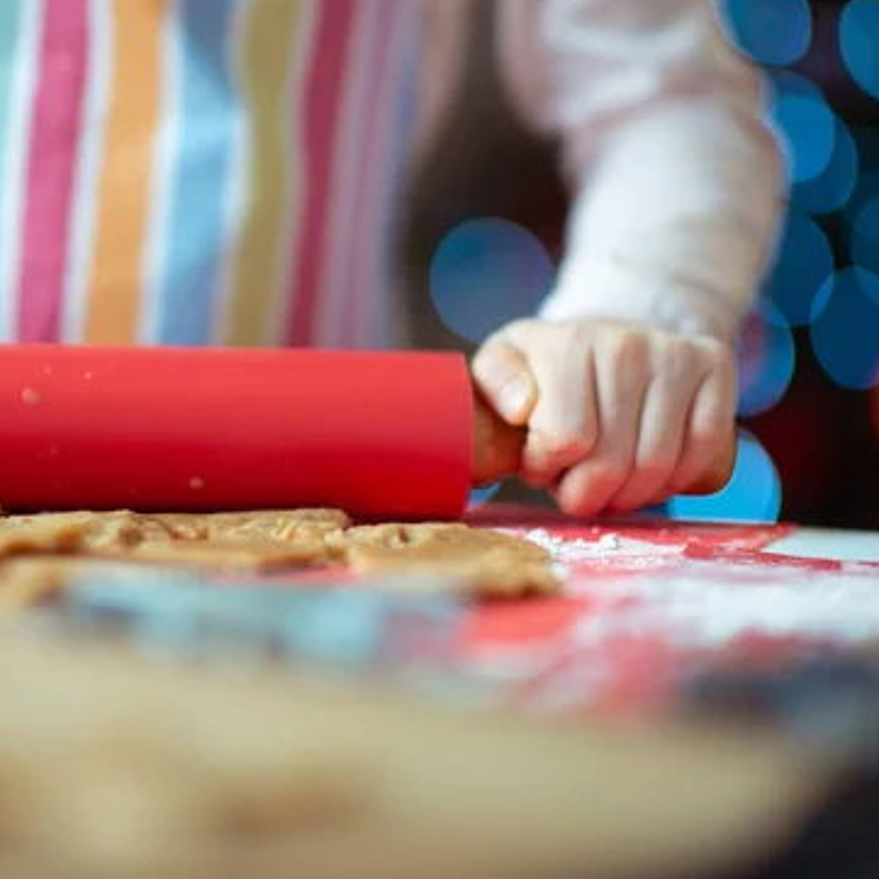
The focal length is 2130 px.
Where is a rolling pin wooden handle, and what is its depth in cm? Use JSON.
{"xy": [510, 451], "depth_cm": 69.8}
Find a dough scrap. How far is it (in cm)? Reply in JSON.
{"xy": [76, 539], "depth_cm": 57.9}
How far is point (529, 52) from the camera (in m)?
0.953
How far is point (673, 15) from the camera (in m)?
0.915
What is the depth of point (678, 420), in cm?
70.8
